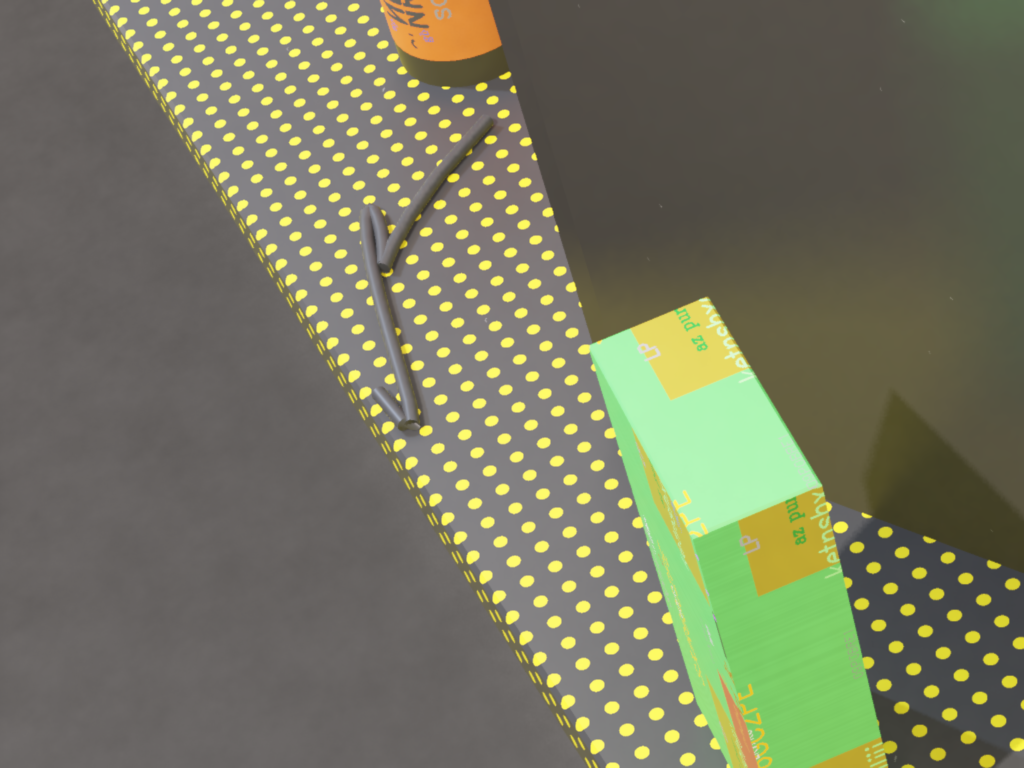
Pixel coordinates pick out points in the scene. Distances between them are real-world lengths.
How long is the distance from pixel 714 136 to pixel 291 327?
152.2 cm

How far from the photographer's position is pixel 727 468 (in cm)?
78.5

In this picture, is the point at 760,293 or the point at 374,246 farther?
the point at 374,246

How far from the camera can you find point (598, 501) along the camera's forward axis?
1030 mm

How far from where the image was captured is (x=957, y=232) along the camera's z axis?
852mm

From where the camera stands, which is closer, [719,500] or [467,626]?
[719,500]

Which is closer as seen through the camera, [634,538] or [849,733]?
[849,733]

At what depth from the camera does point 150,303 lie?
245.8 cm

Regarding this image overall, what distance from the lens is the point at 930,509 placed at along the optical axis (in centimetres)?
96.8

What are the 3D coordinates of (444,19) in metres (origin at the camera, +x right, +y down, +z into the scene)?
(-0.029, -0.155, 1.192)

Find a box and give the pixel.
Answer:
[739,547]

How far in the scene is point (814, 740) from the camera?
2.770 feet

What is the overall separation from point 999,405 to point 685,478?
0.521 feet

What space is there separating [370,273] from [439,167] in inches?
2.53

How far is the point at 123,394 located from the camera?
2.384 m

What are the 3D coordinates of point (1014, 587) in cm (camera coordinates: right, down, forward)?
(17.1, 6.9, 95.7)

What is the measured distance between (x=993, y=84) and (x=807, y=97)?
0.238ft

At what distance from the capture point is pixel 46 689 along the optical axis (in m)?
2.169
